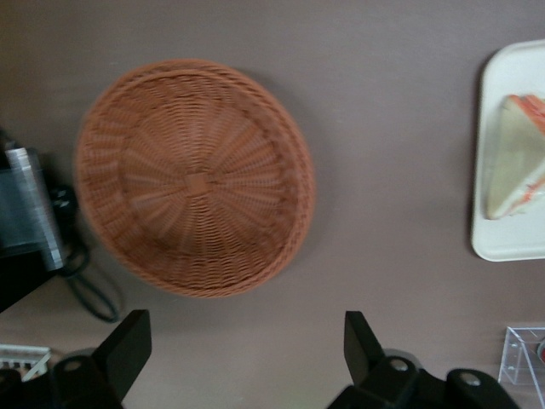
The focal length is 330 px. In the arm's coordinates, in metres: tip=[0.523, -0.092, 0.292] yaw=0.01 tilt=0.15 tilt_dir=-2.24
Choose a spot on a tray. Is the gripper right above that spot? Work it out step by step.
Tray: pixel (515, 72)
Going straight down, the gripper lands at: (283, 191)
Gap right in the image ~ 0.265 m
Gap up in the image ~ 0.138 m
Image right, in the arm's axes = (cos(yaw), sin(yaw)) = (cos(0.01), sin(0.01)) = (1.000, 0.010)
Image up, in the arm's axes = (-sin(yaw), cos(yaw)) = (-0.010, 1.000)
Move = gap right * image right + gap up * image up = 0.265 * (1.000, 0.010) + 0.138 * (-0.010, 1.000) = (0.264, 0.141) m
New position = tip + move = (0.523, -0.092) + (0.264, 0.141) = (0.787, 0.049) m
Length of the move = sqrt(0.264**2 + 0.141**2) = 0.299 m
Lined up (within 0.02 m)? 0.299 >= 0.02, so no
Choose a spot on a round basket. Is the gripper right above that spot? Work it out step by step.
Round basket: pixel (196, 176)
Going straight down, the gripper lands at: (283, 191)
Gap right in the image ~ -0.117 m
Gap up in the image ~ 0.015 m
Image right, in the arm's axes = (cos(yaw), sin(yaw)) = (cos(0.01), sin(0.01)) = (1.000, 0.010)
Image up, in the arm's axes = (-sin(yaw), cos(yaw)) = (-0.010, 1.000)
Move = gap right * image right + gap up * image up = -0.117 * (1.000, 0.010) + 0.015 * (-0.010, 1.000) = (-0.117, 0.014) m
New position = tip + move = (0.523, -0.092) + (-0.117, 0.014) = (0.406, -0.078) m
Length of the move = sqrt((-0.117)**2 + 0.014**2) = 0.118 m
Lined up (within 0.02 m)? 0.118 >= 0.02, so no
